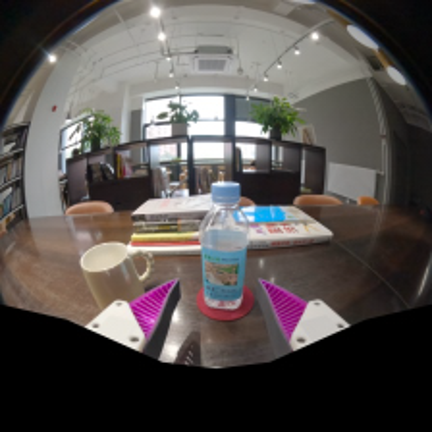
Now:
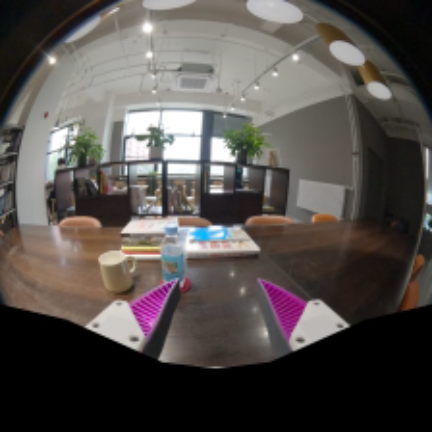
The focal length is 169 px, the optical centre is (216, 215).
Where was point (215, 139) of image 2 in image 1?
[238, 123]
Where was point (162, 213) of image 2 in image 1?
[189, 194]
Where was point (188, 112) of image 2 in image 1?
[208, 97]
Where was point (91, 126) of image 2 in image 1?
[107, 117]
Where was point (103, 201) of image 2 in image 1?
[120, 186]
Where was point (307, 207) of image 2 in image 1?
[338, 192]
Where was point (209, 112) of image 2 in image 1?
[230, 96]
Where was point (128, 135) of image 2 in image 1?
[147, 124]
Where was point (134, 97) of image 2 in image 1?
[150, 85]
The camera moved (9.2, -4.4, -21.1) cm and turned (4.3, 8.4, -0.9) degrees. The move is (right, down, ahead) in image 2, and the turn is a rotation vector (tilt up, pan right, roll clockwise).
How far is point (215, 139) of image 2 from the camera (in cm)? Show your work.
Same point in image 1: (238, 123)
Lens distortion: too large to triangulate
Depth ~ 587.1 cm
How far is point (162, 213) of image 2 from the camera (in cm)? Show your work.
Same point in image 1: (189, 194)
Lens distortion: small
Without the rotation = (189, 194) rotated by (-4.3, -8.4, 0.9) degrees = (163, 206)
Shift in y = 206 - 213 = -7 px, too small to triangulate
Depth ~ 165.2 cm
